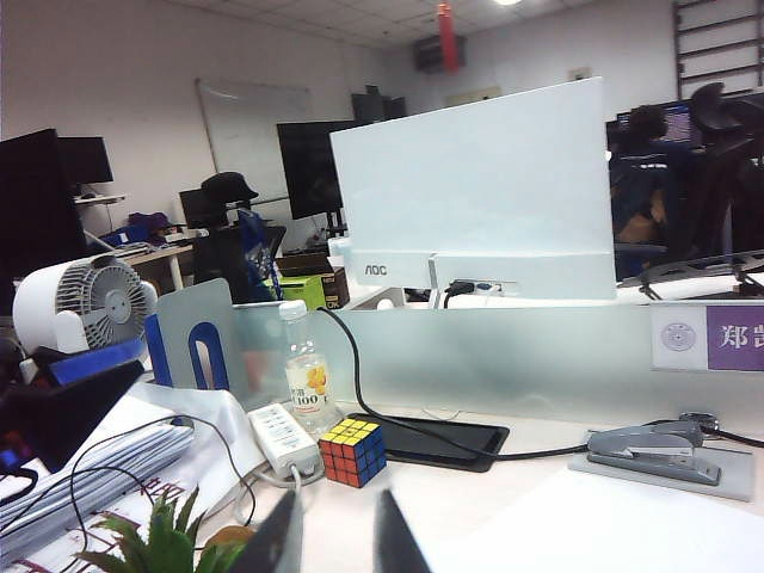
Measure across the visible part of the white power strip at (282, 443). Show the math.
True size ≈ 6.1 cm
Endpoints: (264, 454), (305, 430)
Size in the image = √((305 − 264)² + (454 − 430)²) = 48 px
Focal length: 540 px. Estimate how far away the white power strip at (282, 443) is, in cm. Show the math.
Distance from the camera = focal length × true size ÷ size in the image = 540 × 6.1 ÷ 48 = 68.6 cm
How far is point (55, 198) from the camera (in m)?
1.349
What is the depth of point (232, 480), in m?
0.683
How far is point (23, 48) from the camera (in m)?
3.747
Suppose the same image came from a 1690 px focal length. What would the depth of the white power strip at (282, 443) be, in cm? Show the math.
Distance from the camera = focal length × true size ÷ size in the image = 1690 × 6.1 ÷ 48 = 214.8 cm
